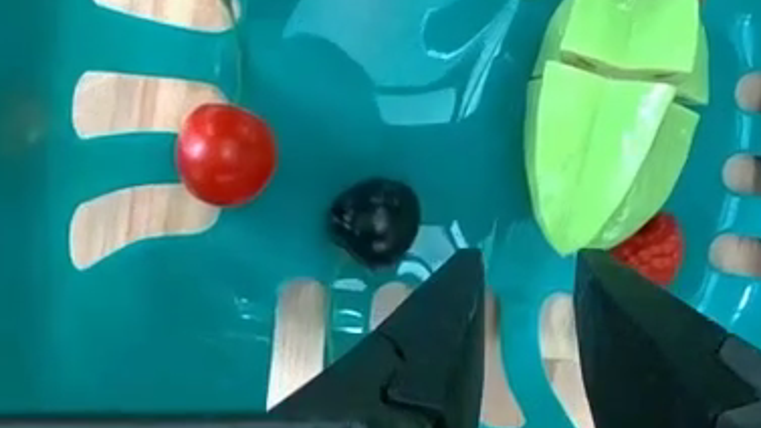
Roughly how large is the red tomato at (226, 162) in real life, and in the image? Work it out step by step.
True span ≈ 2.4 cm
Opposite edges: (226, 105), (226, 204)
Apparent span = 204 - 105 = 99 px
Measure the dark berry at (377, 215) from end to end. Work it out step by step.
True span ≈ 2.4 cm
Opposite edges: (351, 255), (399, 183)
Apparent span = √((399 - 351)² + (255 - 183)²) = 87 px
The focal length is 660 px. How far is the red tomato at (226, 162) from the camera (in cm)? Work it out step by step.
Depth = focal length × true span / apparent span = 660 × 2.4 / 99 = 16.0 cm
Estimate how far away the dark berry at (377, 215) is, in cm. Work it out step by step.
Depth = focal length × true span / apparent span = 660 × 2.4 / 87 = 18.2 cm
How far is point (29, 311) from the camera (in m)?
0.113
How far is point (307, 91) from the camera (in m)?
0.180
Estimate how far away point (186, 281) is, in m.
0.168
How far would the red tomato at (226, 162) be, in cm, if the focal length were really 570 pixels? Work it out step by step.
Depth = focal length × true span / apparent span = 570 × 2.4 / 99 = 13.8 cm
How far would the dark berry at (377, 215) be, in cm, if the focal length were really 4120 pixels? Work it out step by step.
Depth = focal length × true span / apparent span = 4120 × 2.4 / 87 = 113.7 cm
